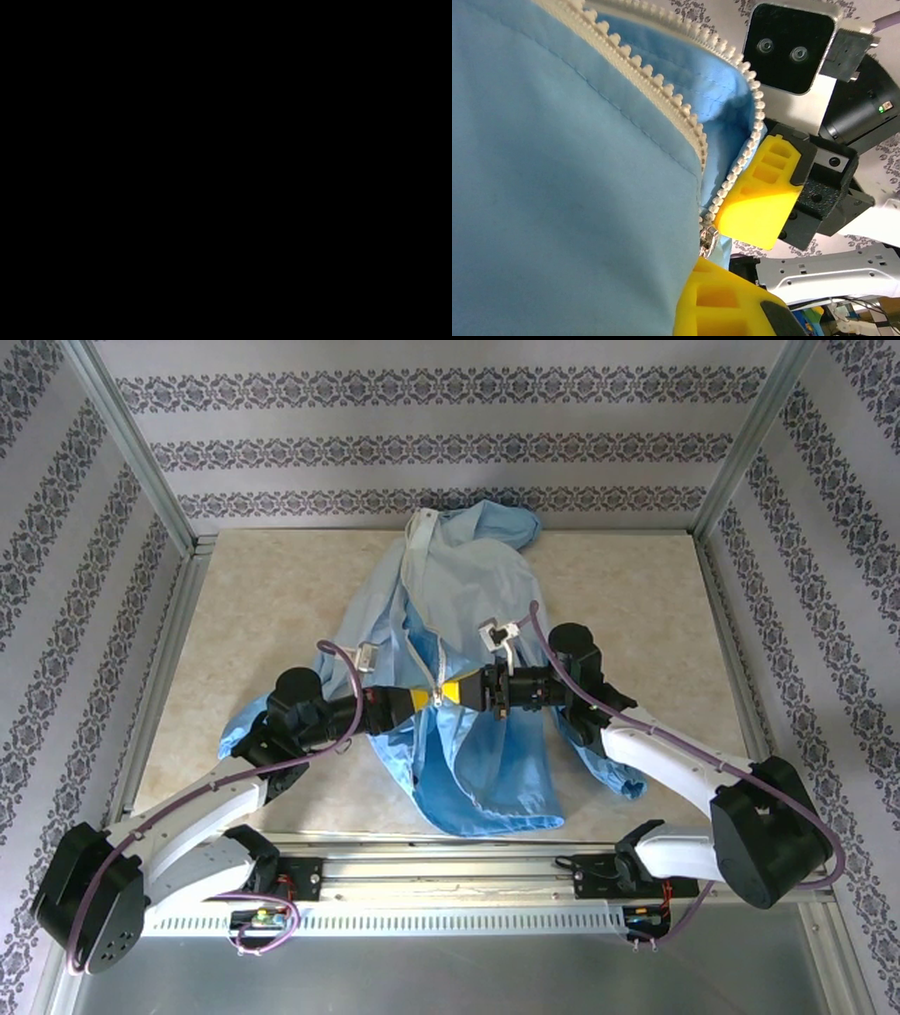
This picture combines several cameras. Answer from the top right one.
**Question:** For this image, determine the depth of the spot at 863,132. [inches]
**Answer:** 8.8 inches

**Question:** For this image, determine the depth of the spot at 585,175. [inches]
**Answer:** 2.4 inches

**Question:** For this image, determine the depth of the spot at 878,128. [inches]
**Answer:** 8.7 inches

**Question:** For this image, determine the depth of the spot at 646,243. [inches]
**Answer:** 2.4 inches

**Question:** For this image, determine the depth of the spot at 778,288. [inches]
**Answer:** 15.3 inches

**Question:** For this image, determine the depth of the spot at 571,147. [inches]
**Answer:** 2.4 inches

